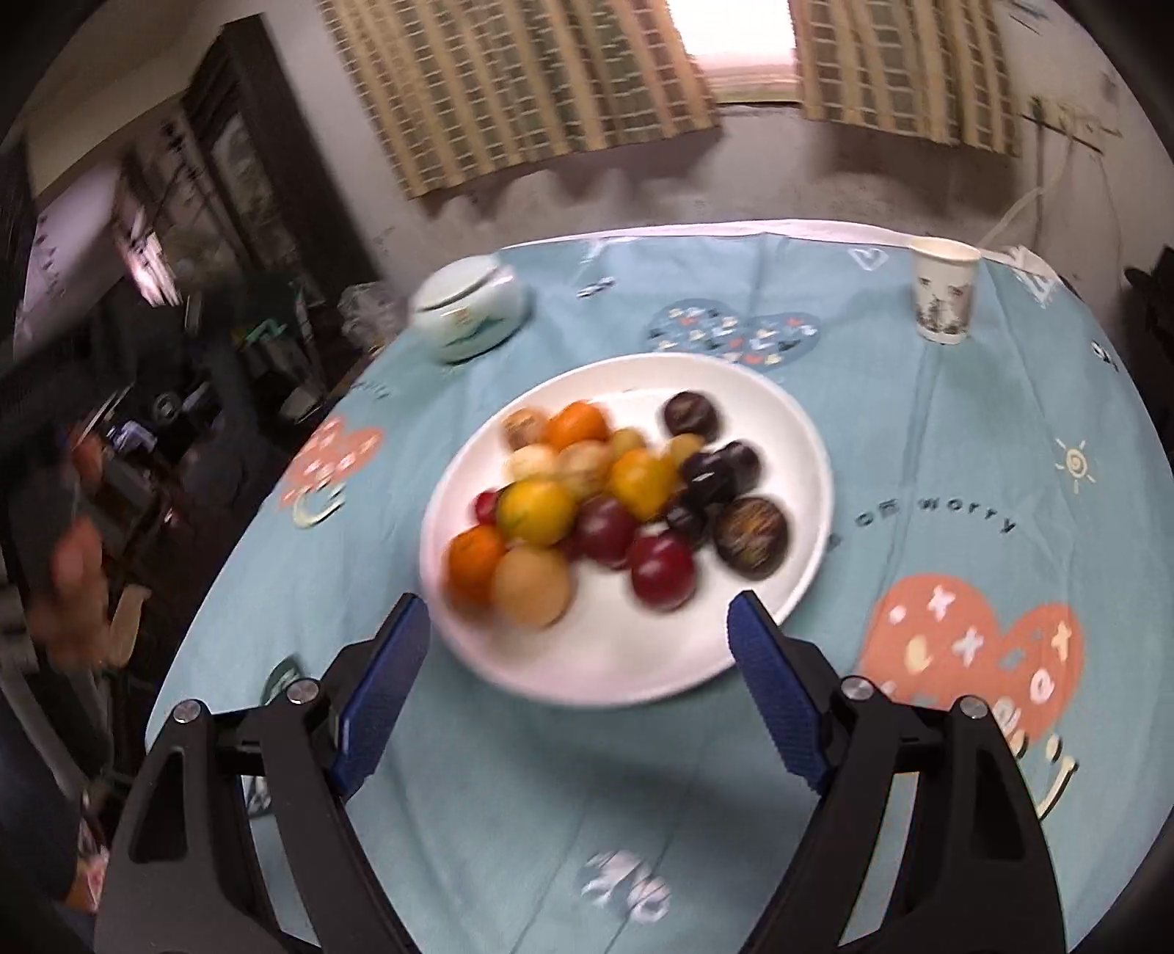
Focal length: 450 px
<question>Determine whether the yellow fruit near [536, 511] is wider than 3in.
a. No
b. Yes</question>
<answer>a</answer>
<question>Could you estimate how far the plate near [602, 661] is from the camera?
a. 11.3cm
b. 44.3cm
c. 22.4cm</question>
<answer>c</answer>
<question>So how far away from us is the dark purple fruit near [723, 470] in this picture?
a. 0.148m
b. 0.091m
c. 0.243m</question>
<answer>c</answer>
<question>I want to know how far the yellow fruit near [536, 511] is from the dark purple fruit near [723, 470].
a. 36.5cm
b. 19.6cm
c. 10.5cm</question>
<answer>c</answer>
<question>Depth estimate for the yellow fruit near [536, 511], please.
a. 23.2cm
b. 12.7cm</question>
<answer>a</answer>
